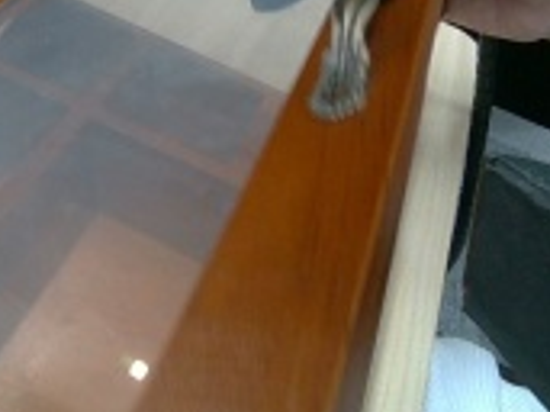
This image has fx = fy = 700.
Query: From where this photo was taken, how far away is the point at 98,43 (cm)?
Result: 25 cm.
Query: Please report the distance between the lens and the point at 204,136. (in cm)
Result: 19 cm.
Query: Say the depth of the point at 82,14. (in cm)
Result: 27 cm.
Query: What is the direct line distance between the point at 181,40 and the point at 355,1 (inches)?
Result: 3 in.
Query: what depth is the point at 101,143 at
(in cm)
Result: 20 cm.
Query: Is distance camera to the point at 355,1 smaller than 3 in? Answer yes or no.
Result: No.
